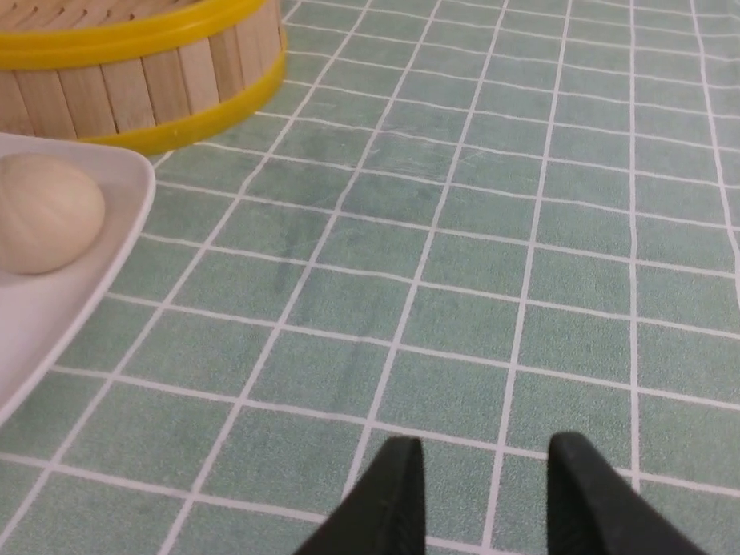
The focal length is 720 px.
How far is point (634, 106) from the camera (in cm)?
45.7
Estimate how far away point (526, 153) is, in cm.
40.8
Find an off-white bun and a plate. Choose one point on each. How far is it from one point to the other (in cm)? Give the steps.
Off-white bun: pixel (33, 205), depth: about 27.9 cm
Plate: pixel (8, 319), depth: about 28.1 cm
Offset across the image: about 4.5 cm
Depth offset = 28.1 - 27.9 = 0.2 cm
Straight-line distance = sqrt(offset across the image^2 + depth offset^2) = sqrt(4.5^2 + 0.2^2) = 4.5 cm
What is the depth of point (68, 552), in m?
0.223
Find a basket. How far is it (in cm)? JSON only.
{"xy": [136, 74], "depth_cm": 34.9}
